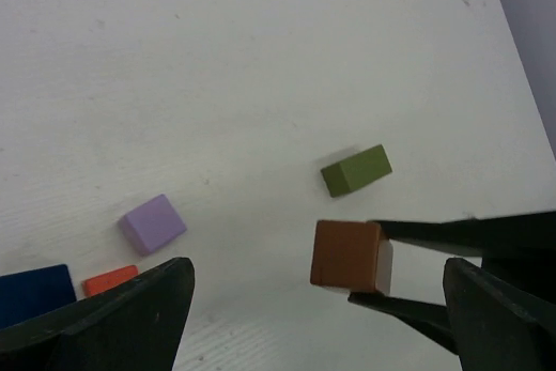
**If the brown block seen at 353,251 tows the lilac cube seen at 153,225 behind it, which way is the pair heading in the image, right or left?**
Right

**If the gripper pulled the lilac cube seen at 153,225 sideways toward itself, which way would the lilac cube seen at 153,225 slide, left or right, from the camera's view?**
Right

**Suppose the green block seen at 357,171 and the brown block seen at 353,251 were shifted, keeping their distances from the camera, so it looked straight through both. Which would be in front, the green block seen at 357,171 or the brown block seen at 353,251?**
The brown block

